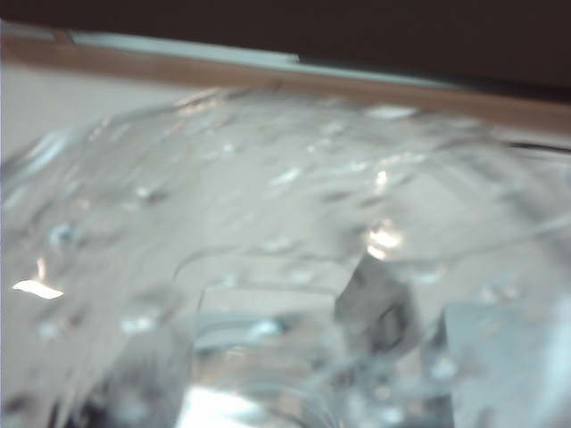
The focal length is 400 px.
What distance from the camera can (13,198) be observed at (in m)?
0.288

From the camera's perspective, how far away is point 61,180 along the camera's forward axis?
311mm

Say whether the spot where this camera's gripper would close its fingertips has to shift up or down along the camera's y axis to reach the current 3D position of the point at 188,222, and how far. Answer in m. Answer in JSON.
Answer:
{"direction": "up", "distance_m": 0.033}

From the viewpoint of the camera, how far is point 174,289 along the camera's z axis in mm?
229

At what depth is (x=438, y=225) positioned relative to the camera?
0.292 meters

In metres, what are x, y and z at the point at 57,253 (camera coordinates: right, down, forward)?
(-0.142, 0.023, 0.246)

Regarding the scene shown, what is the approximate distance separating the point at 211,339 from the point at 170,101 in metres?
0.282

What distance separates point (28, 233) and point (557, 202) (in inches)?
14.58

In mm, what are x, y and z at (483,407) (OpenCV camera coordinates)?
(76, 77, 164)

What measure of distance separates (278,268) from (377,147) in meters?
0.185

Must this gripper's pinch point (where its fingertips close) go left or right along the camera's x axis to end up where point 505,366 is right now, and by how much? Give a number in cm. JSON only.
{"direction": "right", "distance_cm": 10.3}

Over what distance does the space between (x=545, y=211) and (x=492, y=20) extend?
0.228 meters

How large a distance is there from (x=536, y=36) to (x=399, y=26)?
0.140 m

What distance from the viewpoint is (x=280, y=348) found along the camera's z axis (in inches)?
7.86

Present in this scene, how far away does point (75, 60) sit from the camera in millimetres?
493

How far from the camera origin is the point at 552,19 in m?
0.406

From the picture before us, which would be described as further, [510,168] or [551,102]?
[551,102]

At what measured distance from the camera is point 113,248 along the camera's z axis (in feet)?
0.831

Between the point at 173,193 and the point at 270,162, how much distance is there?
8.8 centimetres

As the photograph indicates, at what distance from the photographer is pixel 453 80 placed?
1.558 ft

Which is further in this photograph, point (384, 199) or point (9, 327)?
point (384, 199)

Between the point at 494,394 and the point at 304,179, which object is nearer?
the point at 494,394

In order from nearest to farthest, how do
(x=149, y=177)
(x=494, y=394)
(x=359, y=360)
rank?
(x=494, y=394) → (x=359, y=360) → (x=149, y=177)

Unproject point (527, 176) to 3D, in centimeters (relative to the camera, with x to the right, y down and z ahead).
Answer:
(20.1, -3.4, 34.9)

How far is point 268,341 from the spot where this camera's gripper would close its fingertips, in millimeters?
111

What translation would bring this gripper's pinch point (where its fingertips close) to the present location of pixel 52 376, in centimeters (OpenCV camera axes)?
(-9.6, 3.3, 8.3)

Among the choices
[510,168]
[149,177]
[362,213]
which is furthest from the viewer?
[510,168]
